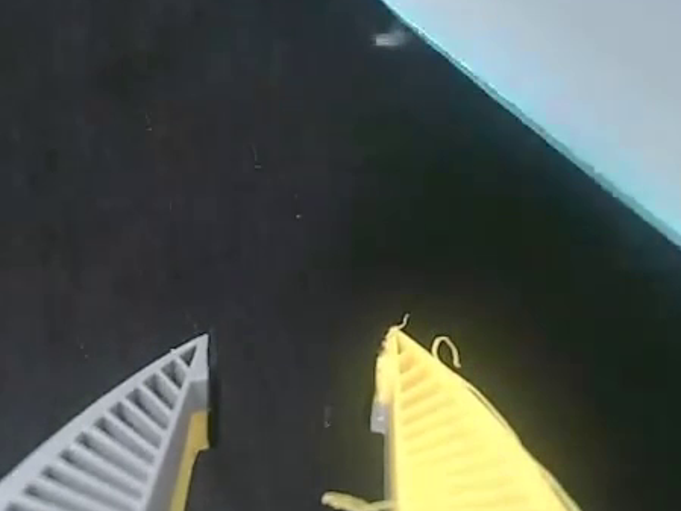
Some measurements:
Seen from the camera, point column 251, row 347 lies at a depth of 19.3 cm.
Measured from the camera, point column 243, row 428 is 19.1 cm away.
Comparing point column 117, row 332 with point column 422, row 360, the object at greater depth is point column 117, row 332.
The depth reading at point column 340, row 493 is 19.3 cm.
